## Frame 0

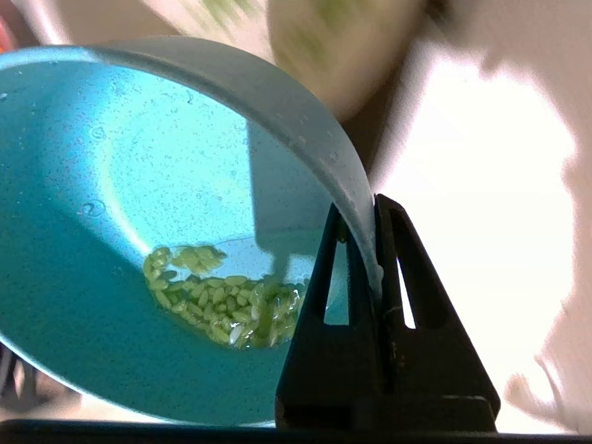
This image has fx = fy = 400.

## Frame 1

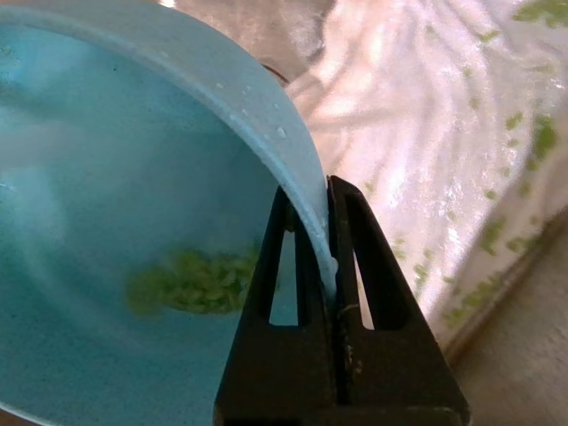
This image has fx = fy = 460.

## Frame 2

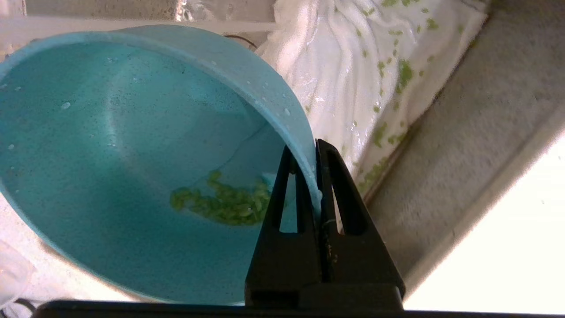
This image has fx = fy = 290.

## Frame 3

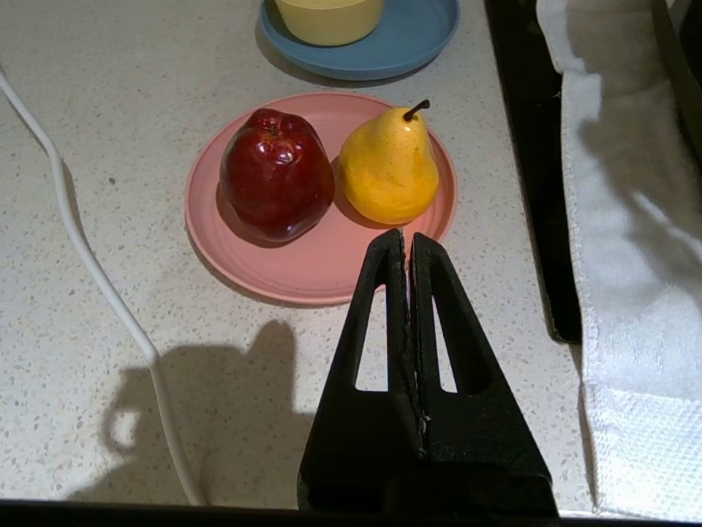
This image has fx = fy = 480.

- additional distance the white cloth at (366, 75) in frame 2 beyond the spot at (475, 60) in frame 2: 2.7 inches.
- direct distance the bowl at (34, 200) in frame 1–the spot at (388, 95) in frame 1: 10.8 inches.
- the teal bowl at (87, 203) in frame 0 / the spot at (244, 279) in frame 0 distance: 2.6 inches.
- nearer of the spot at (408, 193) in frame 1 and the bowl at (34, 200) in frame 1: The bowl at (34, 200) in frame 1.
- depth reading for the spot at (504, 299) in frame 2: 8.9 inches.
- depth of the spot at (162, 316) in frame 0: 6.7 inches.
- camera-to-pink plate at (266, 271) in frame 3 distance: 12.7 inches.
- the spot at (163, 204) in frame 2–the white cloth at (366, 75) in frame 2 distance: 11.8 inches.
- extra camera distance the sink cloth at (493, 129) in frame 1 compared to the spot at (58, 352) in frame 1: 7.4 inches.
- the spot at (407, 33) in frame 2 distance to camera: 13.4 inches.
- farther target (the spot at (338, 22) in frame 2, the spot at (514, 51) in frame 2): The spot at (338, 22) in frame 2.
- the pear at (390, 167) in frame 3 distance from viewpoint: 11.7 inches.
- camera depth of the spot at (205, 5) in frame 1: 14.6 inches.
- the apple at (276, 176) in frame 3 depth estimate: 11.0 inches.
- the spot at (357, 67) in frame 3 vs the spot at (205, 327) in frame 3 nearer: The spot at (205, 327) in frame 3.
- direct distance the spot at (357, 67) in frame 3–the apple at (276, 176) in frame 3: 7.6 inches.
